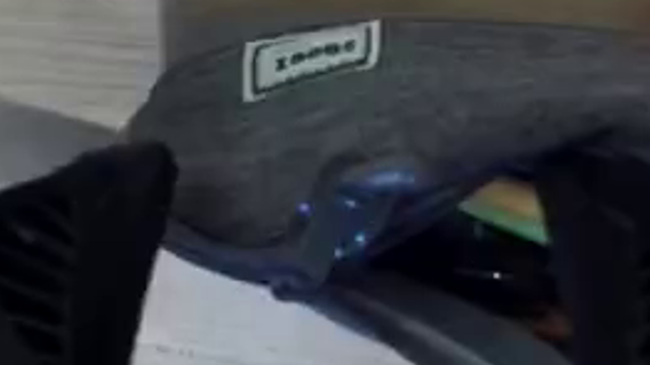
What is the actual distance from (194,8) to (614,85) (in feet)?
0.423

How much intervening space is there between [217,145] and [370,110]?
0.041 meters

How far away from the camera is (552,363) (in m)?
0.230

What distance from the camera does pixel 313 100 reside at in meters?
0.225

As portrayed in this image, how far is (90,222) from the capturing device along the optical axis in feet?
0.544

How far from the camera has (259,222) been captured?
0.727 ft

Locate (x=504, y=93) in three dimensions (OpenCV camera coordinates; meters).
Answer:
(0.042, -0.021, 0.210)

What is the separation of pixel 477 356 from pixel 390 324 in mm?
22

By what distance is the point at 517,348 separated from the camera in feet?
0.752

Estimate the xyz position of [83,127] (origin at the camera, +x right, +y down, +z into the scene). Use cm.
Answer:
(-7.9, -1.8, 29.9)

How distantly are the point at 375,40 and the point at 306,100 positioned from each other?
0.023 meters

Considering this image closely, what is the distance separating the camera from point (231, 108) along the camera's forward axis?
0.231m

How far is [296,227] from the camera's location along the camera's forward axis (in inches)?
8.53

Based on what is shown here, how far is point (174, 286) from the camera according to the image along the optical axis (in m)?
0.324

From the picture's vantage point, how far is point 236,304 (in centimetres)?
32.4

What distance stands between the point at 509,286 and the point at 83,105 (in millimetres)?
146

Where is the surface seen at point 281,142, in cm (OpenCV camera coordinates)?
(-1.1, -1.0, 22.4)

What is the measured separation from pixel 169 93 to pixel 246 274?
0.054 m
